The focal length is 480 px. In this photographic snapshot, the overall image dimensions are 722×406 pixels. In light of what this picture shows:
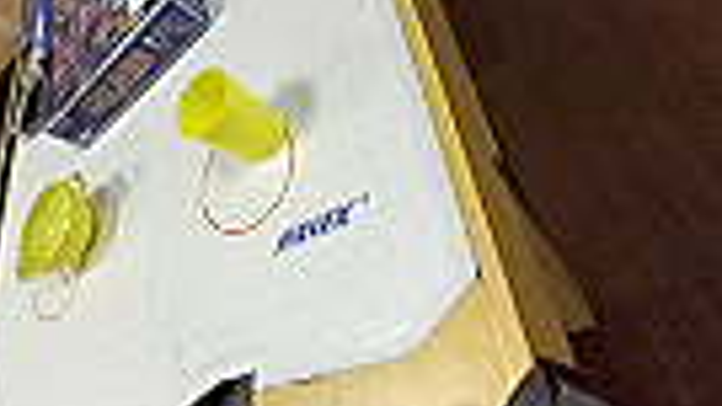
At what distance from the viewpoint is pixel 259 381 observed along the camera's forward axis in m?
0.370

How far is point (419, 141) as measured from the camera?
1.191ft

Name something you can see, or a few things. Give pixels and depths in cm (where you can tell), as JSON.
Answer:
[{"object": "yellow-green lidded pot", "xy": [56, 227]}, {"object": "printed box", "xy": [104, 34], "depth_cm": 58.8}, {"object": "yellow cup", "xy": [232, 114], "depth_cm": 39.0}]

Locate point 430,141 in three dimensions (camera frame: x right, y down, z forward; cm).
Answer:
(5.1, -4.5, 35.8)

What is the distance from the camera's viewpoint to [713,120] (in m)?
0.943

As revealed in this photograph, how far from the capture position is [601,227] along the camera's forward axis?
0.998m

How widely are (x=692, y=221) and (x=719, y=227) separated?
3.9cm

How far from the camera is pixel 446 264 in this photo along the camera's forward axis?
0.325m

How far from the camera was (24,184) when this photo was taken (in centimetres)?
73.3

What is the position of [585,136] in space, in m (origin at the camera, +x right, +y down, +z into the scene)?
(0.480, -0.144, 1.064)

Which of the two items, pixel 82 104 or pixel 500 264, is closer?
pixel 500 264

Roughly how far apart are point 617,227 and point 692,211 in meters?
0.123

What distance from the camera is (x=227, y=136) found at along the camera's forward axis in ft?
1.316

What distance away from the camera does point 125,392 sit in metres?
0.468

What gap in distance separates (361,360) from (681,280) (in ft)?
2.625

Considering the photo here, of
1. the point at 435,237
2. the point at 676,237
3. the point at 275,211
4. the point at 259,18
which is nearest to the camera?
the point at 435,237

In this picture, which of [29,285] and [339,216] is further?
[29,285]

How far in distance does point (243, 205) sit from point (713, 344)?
0.840 meters
